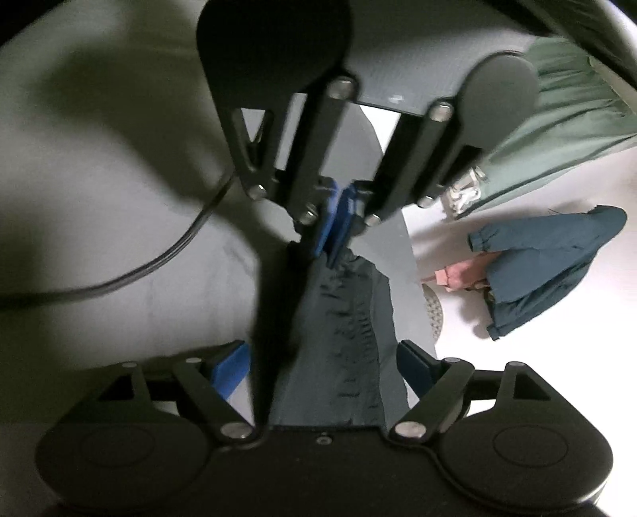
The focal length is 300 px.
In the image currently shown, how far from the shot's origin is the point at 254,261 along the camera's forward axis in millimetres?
170

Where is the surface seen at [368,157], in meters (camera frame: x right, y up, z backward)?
(0.079, 0.213, -0.506)

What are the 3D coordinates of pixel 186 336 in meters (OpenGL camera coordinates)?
(-0.061, -0.027, -0.118)

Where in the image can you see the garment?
(342, 338)

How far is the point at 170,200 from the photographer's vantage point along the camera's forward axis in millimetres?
125

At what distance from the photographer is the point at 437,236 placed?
1.461 meters

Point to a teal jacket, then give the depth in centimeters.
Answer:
[550, 263], 102.4 centimeters

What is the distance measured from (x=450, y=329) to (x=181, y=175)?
163.0 cm

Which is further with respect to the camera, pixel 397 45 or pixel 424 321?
pixel 424 321

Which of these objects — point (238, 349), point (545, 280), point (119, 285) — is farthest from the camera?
point (545, 280)

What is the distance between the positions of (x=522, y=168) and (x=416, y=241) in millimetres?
675

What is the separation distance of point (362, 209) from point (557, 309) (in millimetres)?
1612

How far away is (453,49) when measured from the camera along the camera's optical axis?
8.4 cm

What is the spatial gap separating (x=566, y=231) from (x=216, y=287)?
137.8cm

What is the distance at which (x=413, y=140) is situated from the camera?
0.424 ft

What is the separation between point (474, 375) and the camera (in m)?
0.087

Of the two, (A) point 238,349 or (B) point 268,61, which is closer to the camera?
(B) point 268,61

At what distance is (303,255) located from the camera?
0.190 metres

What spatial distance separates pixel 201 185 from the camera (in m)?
0.145
